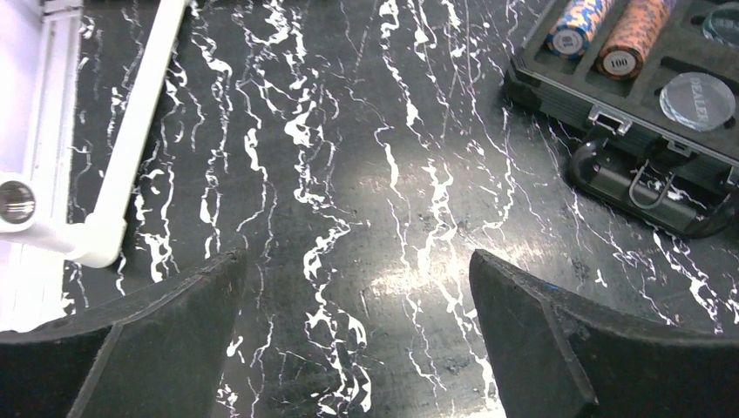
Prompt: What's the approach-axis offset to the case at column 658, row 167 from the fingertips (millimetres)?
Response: About 162 mm along the axis.

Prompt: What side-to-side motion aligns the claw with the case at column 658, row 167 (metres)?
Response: Maybe 0.267 m to the right.

